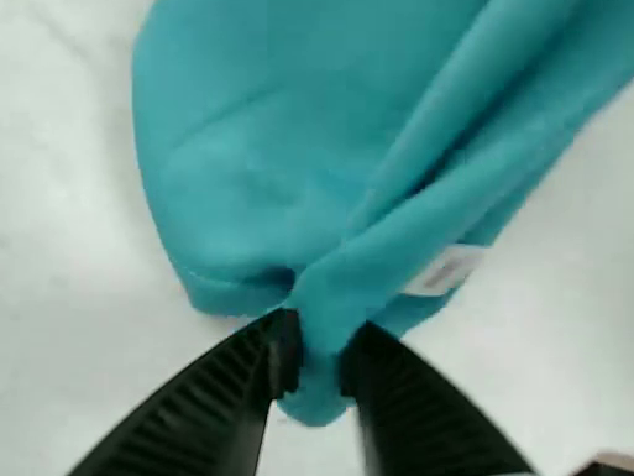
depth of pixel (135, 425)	9 centimetres
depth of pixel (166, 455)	9 centimetres
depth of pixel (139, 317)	17 centimetres
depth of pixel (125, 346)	17 centimetres
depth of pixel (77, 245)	16 centimetres
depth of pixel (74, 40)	15 centimetres
